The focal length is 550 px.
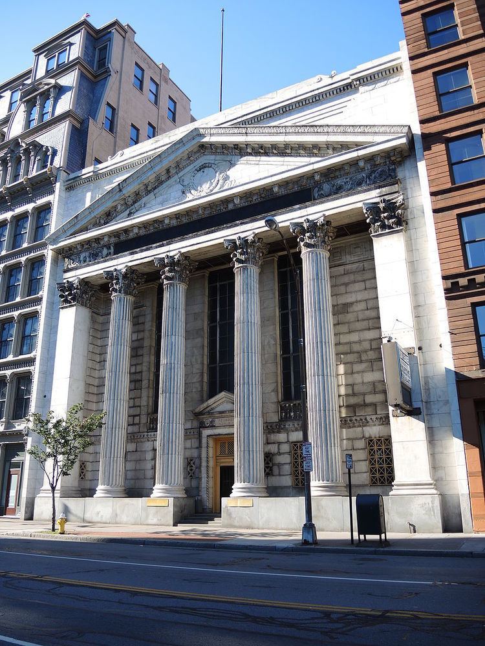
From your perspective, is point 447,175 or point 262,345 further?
point 262,345

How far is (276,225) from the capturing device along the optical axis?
19219mm

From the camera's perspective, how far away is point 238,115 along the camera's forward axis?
3150 centimetres

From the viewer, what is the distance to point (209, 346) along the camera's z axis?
31.6 m

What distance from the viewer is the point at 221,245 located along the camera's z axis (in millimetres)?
28719

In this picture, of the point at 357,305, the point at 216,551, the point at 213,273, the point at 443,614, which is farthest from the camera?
the point at 213,273

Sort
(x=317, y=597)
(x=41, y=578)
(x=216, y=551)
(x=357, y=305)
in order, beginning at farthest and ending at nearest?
(x=357, y=305) → (x=216, y=551) → (x=41, y=578) → (x=317, y=597)

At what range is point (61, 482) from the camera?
2995 cm

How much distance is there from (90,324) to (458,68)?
80.0 ft

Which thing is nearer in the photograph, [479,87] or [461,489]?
[461,489]

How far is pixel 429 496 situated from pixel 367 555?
581 centimetres

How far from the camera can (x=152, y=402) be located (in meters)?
32.2

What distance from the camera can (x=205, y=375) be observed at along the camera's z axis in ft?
101

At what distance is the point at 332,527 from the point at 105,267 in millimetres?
19569

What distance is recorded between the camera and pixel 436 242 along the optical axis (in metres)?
23.1

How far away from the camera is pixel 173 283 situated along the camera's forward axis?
2942 cm

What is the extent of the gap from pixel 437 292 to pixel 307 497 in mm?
10147

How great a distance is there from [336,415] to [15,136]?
116 ft

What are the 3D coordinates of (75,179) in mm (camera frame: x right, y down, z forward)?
(-11619, -9956, 38125)

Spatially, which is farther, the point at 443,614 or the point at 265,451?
the point at 265,451

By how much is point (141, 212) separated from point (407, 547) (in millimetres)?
22955

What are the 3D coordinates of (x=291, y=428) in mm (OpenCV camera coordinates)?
(2416, 5232, 27141)

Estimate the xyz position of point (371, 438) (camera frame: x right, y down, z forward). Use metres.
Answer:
(5.84, 5.25, 24.81)
